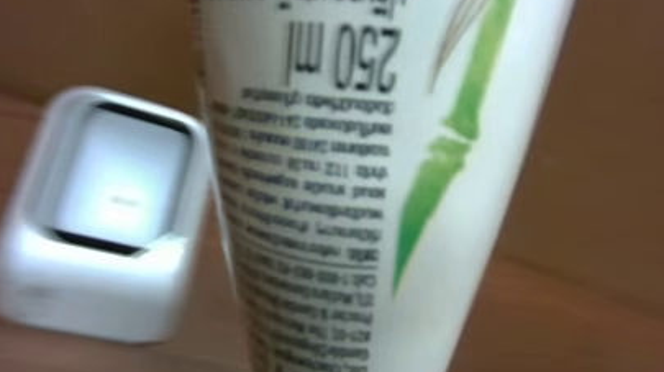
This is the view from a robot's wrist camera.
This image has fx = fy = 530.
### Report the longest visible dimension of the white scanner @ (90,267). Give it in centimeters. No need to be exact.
approx. 14 centimeters

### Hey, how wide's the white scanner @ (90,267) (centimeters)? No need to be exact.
approx. 10 centimeters

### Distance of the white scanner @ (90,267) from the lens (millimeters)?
approx. 279 millimeters

